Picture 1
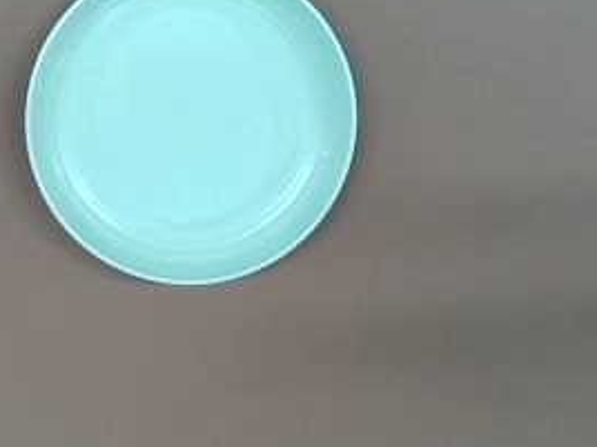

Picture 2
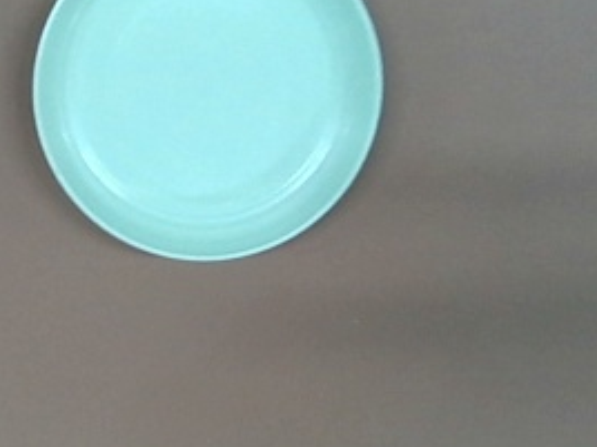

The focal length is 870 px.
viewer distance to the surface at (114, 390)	56cm.
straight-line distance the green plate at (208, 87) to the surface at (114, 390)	21cm.
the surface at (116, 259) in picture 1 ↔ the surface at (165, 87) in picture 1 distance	11cm.
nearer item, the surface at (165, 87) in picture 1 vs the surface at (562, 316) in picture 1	The surface at (165, 87) in picture 1.
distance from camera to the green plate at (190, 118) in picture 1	53cm.
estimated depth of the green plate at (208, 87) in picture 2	51cm.
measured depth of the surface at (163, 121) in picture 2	51cm.
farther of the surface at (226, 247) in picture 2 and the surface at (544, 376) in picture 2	The surface at (544, 376) in picture 2.
